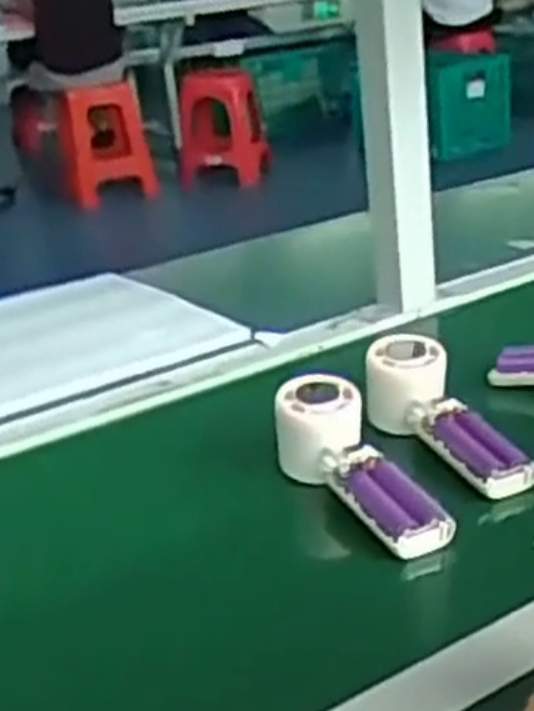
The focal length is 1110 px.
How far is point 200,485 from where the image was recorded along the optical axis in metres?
0.78

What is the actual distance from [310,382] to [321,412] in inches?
1.00

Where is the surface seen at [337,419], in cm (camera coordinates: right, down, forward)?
(4.5, 4.2, 71.3)

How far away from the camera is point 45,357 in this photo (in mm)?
987

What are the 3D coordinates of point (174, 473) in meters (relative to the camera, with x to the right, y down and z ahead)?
(-0.066, 0.084, 0.792)

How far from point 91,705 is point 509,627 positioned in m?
0.29

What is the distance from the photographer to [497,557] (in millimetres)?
702

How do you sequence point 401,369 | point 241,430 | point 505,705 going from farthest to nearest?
point 241,430
point 401,369
point 505,705

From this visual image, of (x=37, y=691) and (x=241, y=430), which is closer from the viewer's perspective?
(x=37, y=691)

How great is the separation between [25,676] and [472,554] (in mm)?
293

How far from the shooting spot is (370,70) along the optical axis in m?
1.10

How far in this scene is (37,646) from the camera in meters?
0.70

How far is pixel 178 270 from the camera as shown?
49.51 inches

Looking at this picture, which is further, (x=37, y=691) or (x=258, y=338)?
(x=258, y=338)

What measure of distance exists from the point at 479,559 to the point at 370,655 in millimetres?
97

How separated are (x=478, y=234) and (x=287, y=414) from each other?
0.90m

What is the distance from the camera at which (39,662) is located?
2.285 ft

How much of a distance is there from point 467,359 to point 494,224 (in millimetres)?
468

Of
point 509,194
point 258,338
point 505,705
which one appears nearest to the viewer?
point 505,705

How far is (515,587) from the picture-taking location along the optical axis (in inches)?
27.69

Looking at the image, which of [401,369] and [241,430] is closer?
[401,369]

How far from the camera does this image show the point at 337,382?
0.74 meters

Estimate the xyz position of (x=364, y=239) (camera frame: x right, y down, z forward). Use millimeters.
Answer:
(115, -136, 1321)
